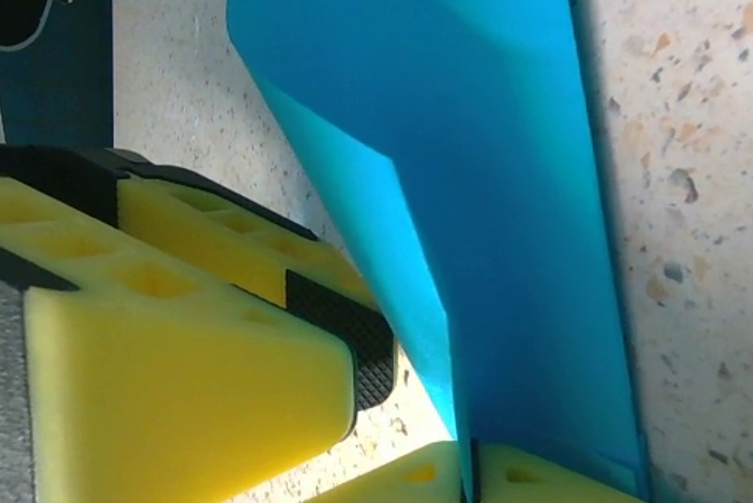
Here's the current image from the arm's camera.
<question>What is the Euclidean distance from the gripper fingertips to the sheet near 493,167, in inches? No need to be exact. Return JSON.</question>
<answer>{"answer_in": 2}</answer>
